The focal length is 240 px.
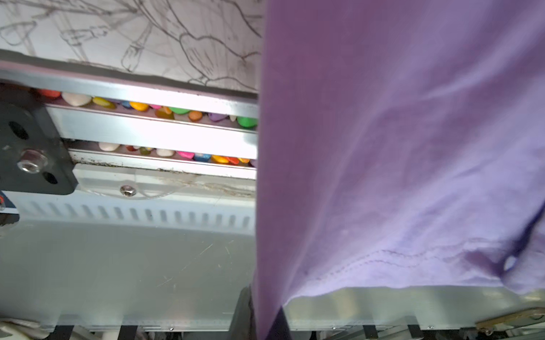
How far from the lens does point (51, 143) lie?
0.400 feet

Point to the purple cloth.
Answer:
(432, 120)

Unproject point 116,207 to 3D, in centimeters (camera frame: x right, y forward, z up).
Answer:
(-11.6, 17.5, -2.6)

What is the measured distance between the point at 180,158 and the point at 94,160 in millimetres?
51

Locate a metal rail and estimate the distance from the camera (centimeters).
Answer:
(156,136), 13.5 centimeters

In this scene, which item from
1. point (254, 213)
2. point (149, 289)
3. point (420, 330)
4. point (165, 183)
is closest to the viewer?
point (165, 183)

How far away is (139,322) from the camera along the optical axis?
44.4cm

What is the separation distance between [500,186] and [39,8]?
0.718ft

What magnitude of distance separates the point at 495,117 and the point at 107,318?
54.6 cm

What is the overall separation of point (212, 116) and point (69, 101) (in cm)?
7.1

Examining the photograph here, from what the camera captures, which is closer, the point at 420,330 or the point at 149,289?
the point at 149,289

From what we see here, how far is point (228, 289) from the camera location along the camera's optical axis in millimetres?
332

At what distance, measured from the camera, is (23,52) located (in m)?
0.098

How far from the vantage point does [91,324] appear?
435 millimetres

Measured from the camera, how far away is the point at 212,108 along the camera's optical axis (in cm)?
12.5

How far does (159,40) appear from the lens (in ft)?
0.326

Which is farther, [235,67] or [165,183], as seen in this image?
[165,183]

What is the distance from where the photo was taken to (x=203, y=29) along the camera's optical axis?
0.098 m

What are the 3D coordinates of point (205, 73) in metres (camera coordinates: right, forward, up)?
(-0.032, 0.112, 0.042)
